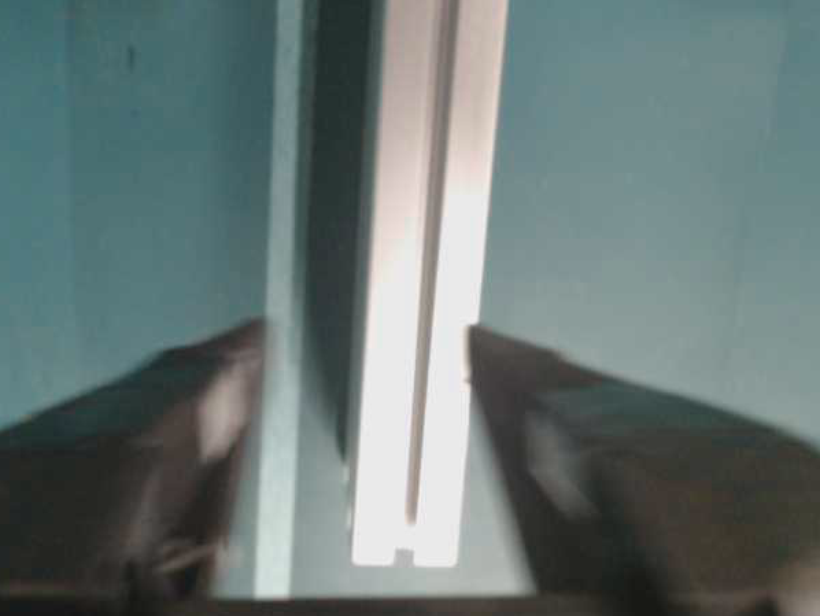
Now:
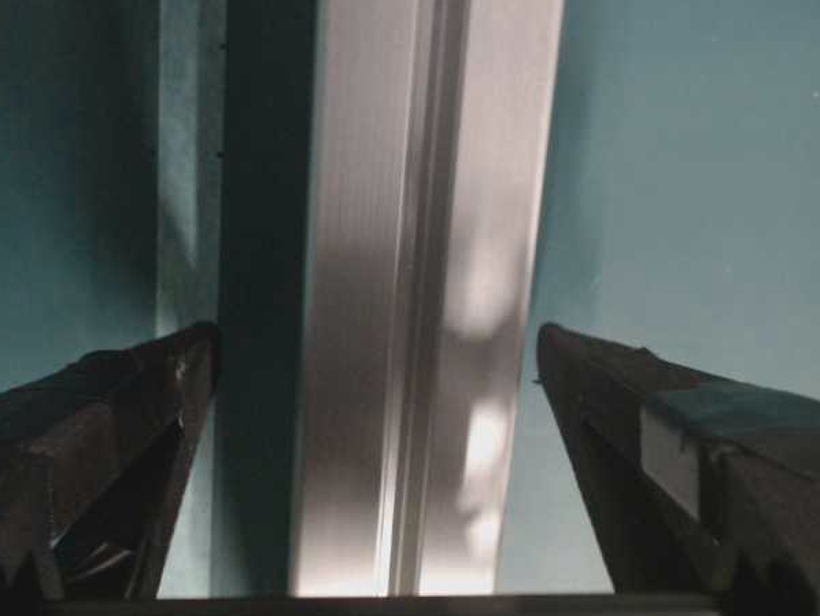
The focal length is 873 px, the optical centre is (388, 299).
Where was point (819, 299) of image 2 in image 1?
[694, 202]
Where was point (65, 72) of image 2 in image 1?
[219, 54]
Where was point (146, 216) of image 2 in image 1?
[265, 144]
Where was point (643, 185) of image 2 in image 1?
[578, 127]
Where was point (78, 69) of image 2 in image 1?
[227, 52]
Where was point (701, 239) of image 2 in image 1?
[616, 162]
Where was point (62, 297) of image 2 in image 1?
[212, 195]
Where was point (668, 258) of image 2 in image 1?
[595, 174]
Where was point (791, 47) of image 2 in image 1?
[671, 38]
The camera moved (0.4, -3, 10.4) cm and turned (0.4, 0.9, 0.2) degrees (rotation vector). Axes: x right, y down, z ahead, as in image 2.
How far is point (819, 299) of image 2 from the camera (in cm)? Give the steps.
Same point in image 1: (694, 202)
Lens distortion: small
Without the rotation = (694, 202) rotated by (-0.4, -0.9, -0.2) degrees = (678, 208)
Shift in x = 678 - 819 = -141 px
Pixels from centre = 678 - 388 = 290 px
Depth = (focal length × move right - pixels from centre × move ahead) / shift = (873 × 0.4 - 290 × 10.4) / (-141) = (349.2 - 3016) / (-141) = -2666.8 / (-141) = 18.9 cm
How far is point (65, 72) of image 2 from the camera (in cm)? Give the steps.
Same point in image 1: (219, 54)
Lens distortion: small
Without the rotation = (219, 54) rotated by (-0.4, -0.9, -0.2) degrees = (204, 60)
Shift in x = 204 - 65 = 139 px
Pixels from centre = 204 - 388 = -184 px
Depth = (focal length × move right - pixels from centre × move ahead) / shift = (873 × 0.4 - (-184) × 10.4) / 139 = (349.2 - (-1913.6)) / 139 = 2262.8 / 139 = 16.3 cm
